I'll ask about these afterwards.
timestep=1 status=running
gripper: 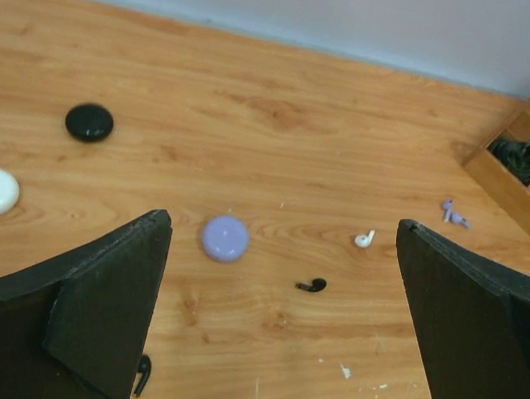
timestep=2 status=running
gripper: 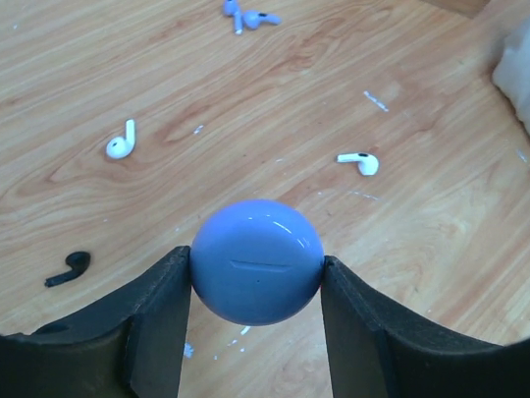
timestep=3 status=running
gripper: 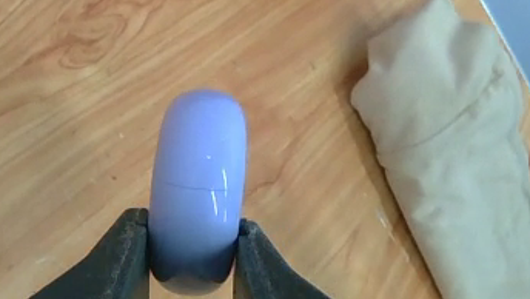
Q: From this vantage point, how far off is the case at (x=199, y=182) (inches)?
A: approximately 4.8 inches
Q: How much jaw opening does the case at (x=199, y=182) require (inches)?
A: approximately 0.7 inches
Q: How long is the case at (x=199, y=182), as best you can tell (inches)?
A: approximately 1.7 inches
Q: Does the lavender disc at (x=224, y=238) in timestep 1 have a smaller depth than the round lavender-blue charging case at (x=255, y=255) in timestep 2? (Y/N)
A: N
